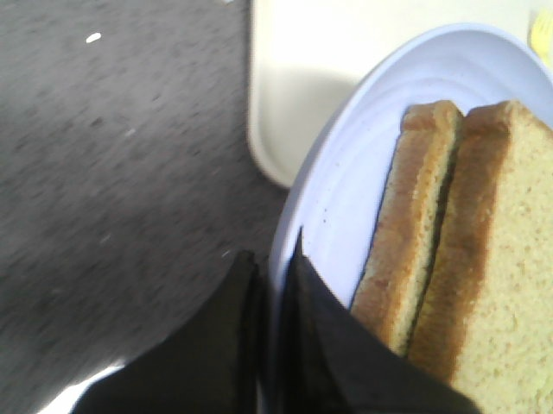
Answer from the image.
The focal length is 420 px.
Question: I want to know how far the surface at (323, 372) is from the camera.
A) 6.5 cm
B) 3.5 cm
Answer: A

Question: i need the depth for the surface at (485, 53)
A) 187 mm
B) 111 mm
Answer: A

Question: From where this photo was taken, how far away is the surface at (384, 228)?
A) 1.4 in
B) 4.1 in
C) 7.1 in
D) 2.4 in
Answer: C

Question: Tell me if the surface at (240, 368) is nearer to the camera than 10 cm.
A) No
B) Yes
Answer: B

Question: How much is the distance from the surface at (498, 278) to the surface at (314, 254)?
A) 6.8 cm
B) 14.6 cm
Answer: A

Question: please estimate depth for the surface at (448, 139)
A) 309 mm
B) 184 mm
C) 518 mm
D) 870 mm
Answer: B

